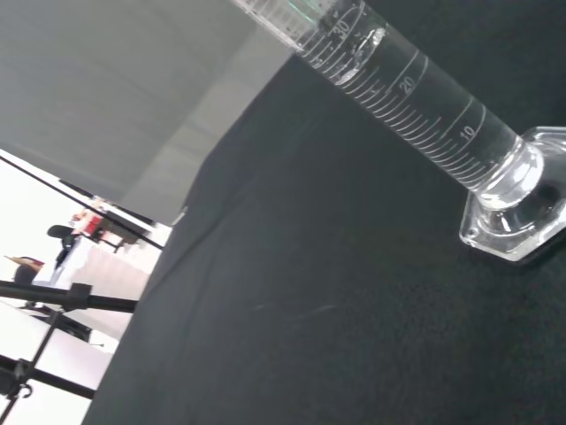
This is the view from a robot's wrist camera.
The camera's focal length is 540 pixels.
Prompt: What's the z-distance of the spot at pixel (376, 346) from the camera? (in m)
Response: The depth is 0.244 metres.

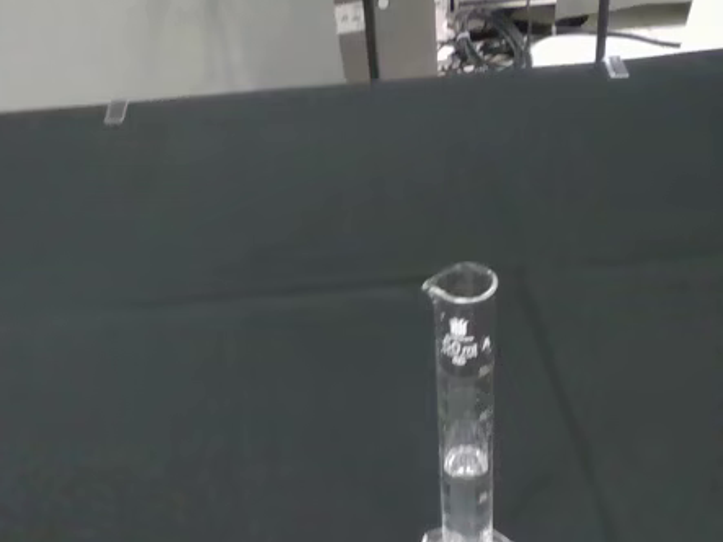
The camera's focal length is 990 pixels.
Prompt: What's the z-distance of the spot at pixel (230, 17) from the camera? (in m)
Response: The depth is 2.069 metres.

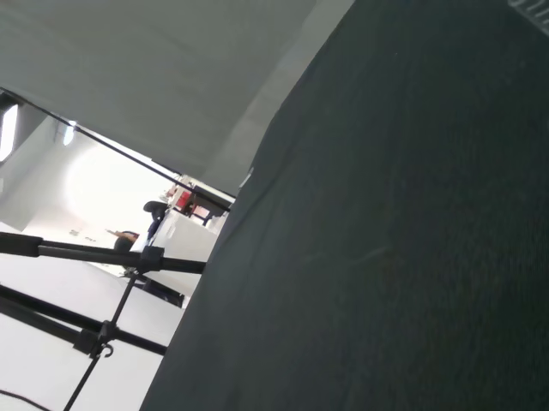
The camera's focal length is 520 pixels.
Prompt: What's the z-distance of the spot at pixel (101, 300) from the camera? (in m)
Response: The depth is 2.385 metres.

